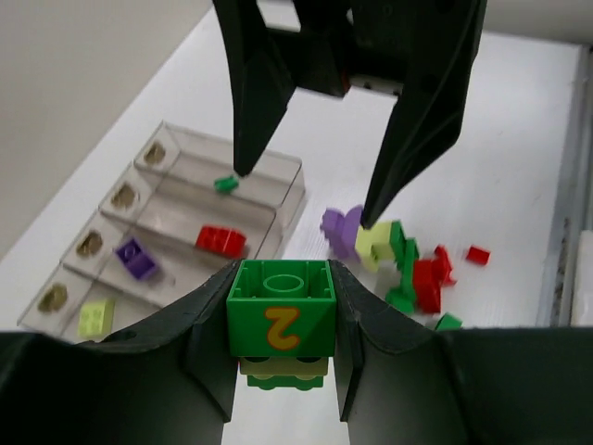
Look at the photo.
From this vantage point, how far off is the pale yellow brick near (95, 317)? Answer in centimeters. 44.4 cm
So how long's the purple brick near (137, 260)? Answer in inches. 2.2 in
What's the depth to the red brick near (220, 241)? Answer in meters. 0.452 m
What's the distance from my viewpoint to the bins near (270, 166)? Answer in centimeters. 52.1 cm
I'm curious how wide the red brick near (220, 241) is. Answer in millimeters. 34 mm
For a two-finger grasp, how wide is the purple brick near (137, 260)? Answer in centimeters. 3.2 cm
